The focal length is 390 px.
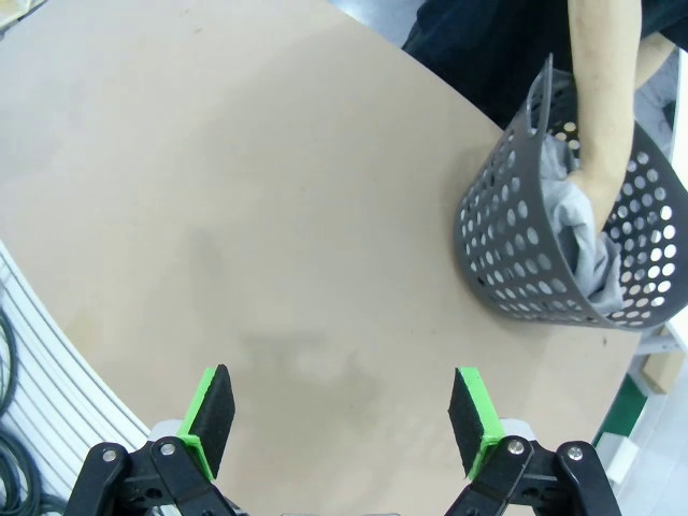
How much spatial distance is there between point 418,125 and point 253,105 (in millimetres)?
218

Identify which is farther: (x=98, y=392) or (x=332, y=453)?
(x=98, y=392)

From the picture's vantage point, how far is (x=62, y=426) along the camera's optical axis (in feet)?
1.507

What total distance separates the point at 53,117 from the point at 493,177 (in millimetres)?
567

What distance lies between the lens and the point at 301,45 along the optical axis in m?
0.492

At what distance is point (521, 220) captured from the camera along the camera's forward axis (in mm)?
288

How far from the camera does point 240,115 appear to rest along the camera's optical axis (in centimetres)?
45.3

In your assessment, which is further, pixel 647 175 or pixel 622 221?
pixel 622 221

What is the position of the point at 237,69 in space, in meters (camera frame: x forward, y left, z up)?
(0.467, 0.145, 0.270)

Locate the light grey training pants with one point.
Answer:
[593,261]

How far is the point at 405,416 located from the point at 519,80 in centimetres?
47.6

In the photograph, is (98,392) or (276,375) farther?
(98,392)

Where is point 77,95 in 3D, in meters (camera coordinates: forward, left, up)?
(0.423, 0.379, 0.247)

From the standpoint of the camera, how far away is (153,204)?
0.411 m

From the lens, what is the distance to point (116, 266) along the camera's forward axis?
38.9cm

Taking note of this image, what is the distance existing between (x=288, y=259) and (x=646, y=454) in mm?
1537

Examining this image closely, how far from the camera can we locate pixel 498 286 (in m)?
0.380

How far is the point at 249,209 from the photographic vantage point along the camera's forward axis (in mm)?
429
